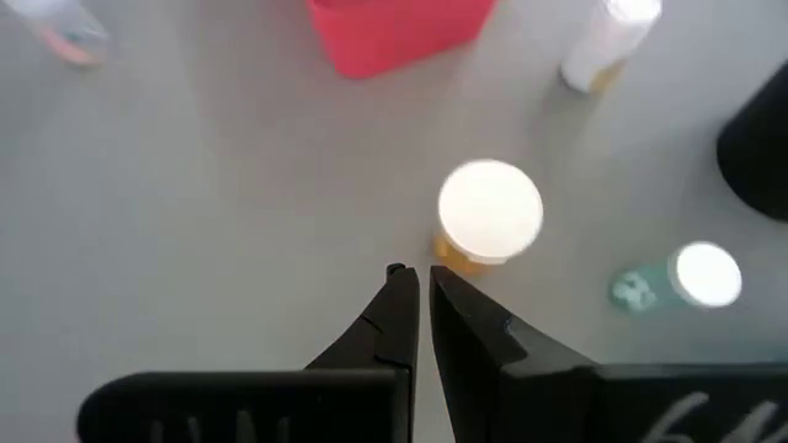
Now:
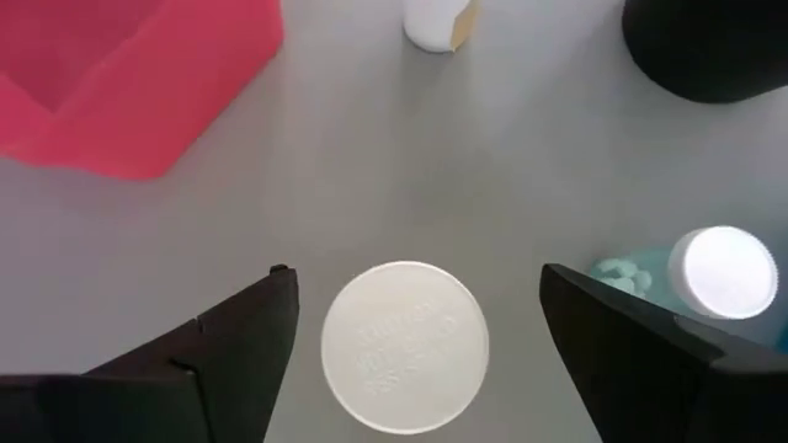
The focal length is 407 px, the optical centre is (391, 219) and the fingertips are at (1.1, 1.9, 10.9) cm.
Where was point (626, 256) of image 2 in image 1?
[639, 269]
